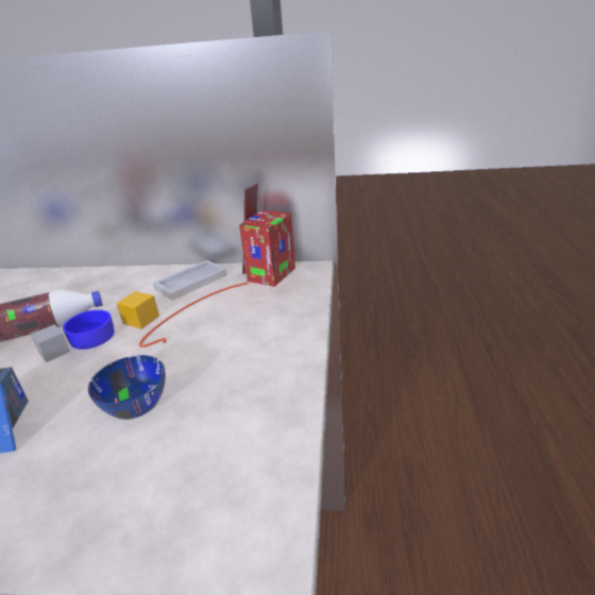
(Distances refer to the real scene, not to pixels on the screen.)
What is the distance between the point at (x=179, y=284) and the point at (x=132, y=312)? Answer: roughly 157 mm
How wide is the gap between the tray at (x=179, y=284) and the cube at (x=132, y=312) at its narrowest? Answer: roughly 56 mm
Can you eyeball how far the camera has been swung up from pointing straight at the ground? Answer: roughly 60 deg
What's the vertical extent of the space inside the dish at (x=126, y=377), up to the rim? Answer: roughly 41 mm
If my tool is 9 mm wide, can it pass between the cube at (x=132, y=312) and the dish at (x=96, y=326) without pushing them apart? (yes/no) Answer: yes
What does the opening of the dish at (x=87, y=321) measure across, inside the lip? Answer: roughly 73 mm
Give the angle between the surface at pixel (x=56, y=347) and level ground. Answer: roughly 90 deg
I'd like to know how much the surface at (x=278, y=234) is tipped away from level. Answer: roughly 90 deg
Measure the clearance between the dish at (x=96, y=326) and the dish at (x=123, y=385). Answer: roughly 130 mm
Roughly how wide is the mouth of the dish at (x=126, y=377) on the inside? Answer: roughly 98 mm
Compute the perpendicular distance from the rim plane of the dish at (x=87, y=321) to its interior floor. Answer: roughly 31 mm
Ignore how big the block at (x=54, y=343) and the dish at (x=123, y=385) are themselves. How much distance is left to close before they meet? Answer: roughly 154 mm
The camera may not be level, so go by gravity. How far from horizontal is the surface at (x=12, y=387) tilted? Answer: roughly 90 deg
